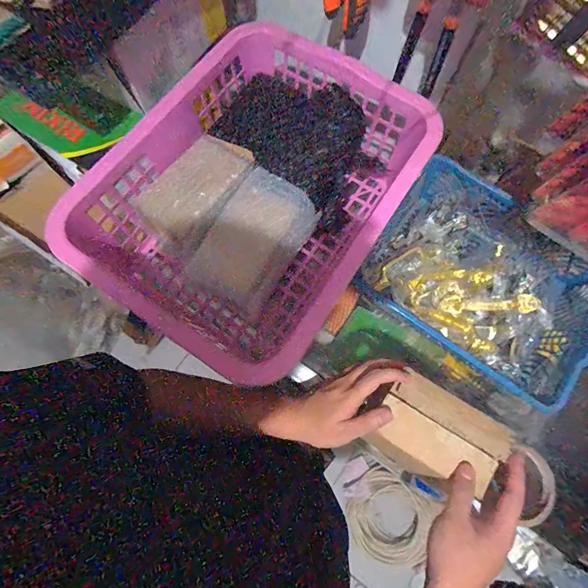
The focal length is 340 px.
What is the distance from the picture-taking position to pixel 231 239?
43.5 centimetres

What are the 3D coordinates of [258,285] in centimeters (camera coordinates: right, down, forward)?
(-5.1, -1.2, 49.4)

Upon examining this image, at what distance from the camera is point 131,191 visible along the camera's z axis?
0.434 meters

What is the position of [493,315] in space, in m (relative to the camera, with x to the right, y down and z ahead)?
(0.270, 0.029, 0.465)

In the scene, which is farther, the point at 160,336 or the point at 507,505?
the point at 160,336

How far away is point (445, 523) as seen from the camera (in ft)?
1.047

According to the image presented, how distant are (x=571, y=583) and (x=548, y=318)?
289 mm

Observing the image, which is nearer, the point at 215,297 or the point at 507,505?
the point at 507,505

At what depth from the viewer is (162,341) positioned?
1.575 feet

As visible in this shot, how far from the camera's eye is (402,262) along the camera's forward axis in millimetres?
463

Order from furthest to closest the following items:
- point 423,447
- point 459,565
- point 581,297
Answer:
1. point 581,297
2. point 423,447
3. point 459,565

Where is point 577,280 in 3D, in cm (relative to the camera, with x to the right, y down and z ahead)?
(36.4, -1.8, 44.1)

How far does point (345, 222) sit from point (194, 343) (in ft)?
0.952

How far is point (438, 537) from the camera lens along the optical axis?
0.317 meters

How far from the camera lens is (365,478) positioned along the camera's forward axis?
127.3 cm

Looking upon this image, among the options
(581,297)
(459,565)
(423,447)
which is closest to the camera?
(459,565)

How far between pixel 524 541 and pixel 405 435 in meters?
0.212

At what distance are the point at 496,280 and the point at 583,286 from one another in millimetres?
100

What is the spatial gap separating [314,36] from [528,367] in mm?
541

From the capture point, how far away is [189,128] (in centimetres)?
47.0

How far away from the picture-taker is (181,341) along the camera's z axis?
492 mm

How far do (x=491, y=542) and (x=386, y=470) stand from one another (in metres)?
1.061
